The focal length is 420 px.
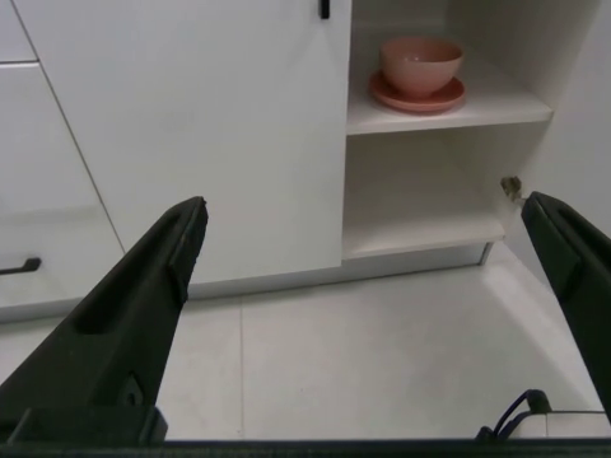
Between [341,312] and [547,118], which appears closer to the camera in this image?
[547,118]

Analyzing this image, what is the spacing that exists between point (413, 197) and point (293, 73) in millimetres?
453

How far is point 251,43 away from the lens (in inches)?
20.87

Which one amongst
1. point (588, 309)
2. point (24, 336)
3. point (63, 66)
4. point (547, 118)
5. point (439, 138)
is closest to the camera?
point (588, 309)

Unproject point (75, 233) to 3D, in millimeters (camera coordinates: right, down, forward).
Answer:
(-361, 8, 687)

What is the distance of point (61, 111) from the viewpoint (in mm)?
568

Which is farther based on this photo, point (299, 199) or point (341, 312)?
point (341, 312)

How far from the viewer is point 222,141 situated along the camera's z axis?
23.97 inches

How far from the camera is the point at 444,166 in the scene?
0.971 metres

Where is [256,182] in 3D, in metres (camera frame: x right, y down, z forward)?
(-0.074, -0.071, 0.657)

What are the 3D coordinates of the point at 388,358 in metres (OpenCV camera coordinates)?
(0.156, 0.241, 0.763)

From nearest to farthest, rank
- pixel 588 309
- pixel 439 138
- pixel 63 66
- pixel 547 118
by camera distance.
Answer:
1. pixel 588 309
2. pixel 63 66
3. pixel 547 118
4. pixel 439 138

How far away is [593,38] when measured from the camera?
0.573 m

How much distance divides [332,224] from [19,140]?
1.519 ft

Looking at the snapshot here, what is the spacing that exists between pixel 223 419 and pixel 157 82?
1.725ft

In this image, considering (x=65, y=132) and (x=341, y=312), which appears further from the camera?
(x=341, y=312)

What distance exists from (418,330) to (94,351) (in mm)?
792

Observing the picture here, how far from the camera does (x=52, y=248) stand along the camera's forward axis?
0.703 metres

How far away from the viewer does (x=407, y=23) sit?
0.998m

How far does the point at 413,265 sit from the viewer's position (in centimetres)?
90.0

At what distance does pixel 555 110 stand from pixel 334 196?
0.396m

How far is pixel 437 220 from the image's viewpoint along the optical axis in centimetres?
85.4

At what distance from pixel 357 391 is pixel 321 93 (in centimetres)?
49.6
